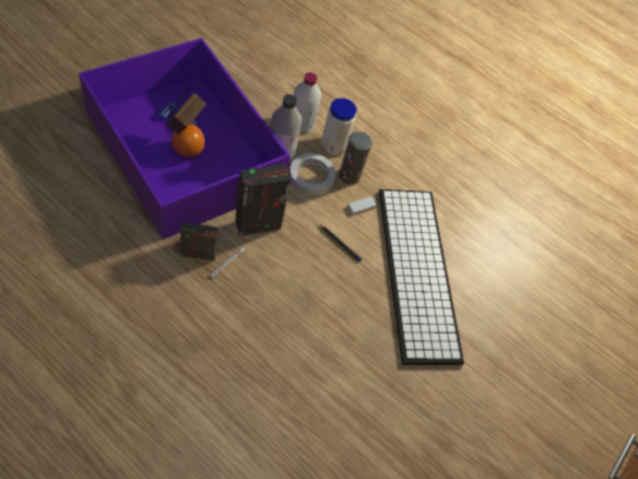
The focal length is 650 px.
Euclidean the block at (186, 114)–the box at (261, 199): 0.27 m
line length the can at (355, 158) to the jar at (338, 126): 0.09 m
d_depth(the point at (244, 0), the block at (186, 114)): 0.43 m
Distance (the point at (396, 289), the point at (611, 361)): 0.49 m
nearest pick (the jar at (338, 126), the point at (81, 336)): the point at (81, 336)
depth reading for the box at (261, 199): 1.31 m
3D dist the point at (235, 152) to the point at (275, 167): 0.26 m
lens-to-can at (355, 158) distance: 1.44 m
